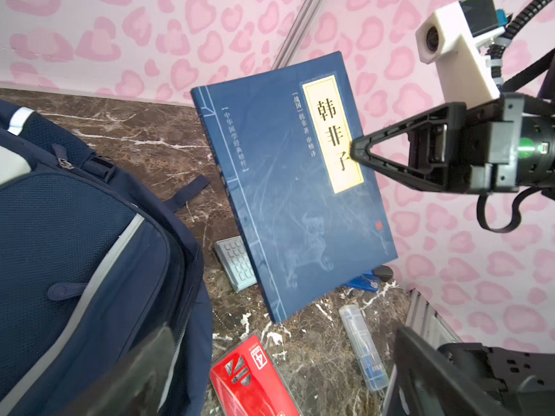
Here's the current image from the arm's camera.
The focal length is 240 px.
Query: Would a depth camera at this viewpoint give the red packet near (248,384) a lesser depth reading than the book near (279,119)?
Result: no
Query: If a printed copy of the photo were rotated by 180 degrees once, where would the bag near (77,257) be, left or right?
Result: right
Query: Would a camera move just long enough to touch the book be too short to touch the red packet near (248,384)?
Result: yes
